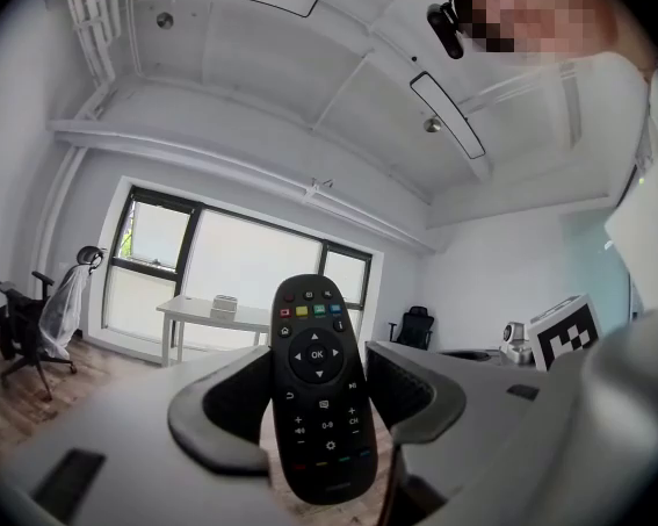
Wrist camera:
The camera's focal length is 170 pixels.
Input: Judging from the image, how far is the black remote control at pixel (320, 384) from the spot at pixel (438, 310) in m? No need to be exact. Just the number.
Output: 3.2
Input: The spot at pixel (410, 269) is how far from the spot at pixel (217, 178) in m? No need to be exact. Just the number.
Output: 3.2
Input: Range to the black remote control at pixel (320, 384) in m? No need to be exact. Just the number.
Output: 0.1
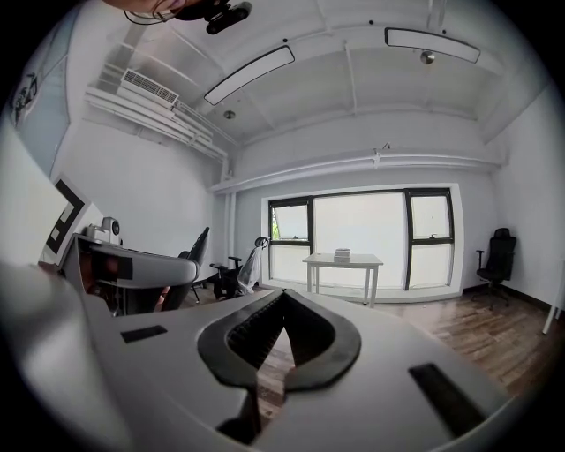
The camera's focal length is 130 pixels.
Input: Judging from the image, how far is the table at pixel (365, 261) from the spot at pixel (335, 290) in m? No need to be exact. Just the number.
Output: 1.1
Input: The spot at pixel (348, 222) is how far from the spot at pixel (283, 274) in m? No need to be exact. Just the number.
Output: 1.6
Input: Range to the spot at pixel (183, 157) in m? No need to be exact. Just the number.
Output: 2.1
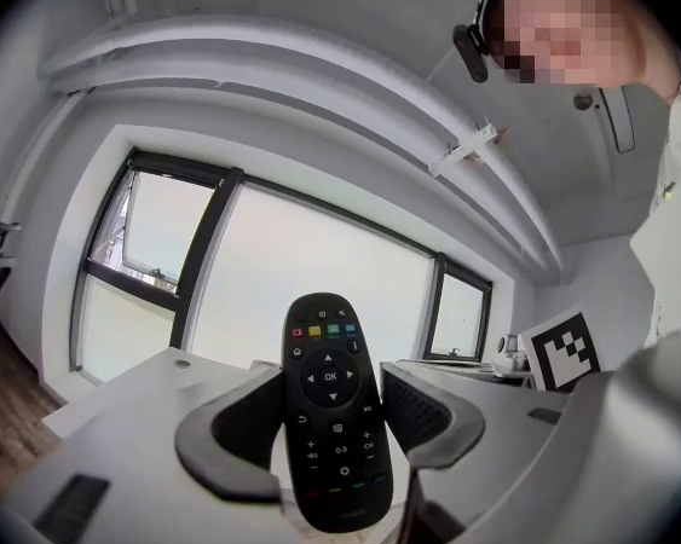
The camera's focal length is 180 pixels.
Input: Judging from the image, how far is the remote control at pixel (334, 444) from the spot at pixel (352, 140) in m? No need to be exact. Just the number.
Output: 1.2
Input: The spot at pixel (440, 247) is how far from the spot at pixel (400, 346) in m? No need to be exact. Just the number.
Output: 0.8
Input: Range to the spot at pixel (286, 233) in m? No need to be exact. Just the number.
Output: 1.1
